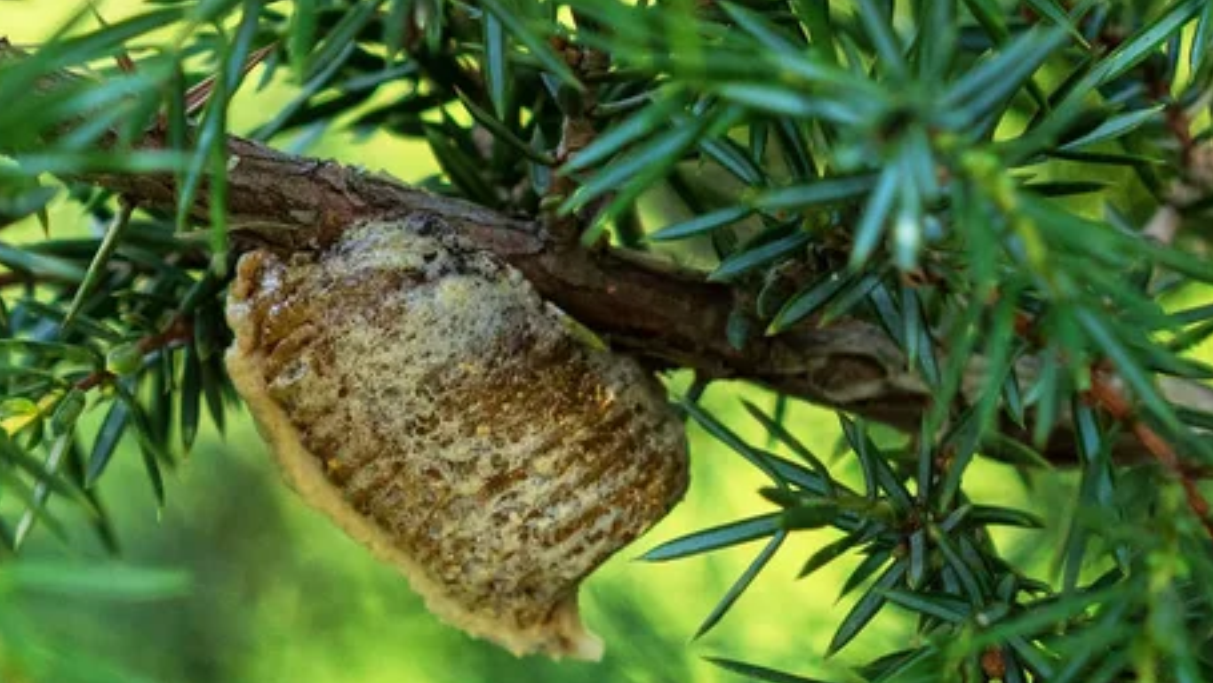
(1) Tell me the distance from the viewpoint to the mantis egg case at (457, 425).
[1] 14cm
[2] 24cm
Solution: 1
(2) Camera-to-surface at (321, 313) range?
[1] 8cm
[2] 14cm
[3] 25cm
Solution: 2
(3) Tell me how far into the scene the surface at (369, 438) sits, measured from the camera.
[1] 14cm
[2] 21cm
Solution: 1
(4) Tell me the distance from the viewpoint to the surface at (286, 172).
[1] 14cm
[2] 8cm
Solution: 1
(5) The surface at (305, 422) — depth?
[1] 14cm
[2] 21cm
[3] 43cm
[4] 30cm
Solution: 1
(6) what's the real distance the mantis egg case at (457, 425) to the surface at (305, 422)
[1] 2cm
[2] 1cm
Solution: 2
